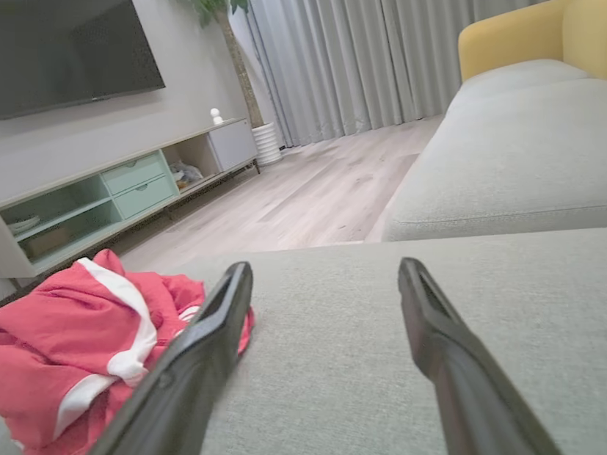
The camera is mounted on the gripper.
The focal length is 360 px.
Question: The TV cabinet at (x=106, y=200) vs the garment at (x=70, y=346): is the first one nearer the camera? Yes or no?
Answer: no

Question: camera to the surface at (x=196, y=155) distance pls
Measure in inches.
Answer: 113.9 inches

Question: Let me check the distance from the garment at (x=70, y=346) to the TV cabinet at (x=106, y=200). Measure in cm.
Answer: 203.6 centimetres

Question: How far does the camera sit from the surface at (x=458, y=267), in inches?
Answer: 13.5 inches

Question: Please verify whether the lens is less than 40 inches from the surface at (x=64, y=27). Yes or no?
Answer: no

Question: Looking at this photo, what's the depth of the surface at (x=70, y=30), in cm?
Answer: 221.9 centimetres

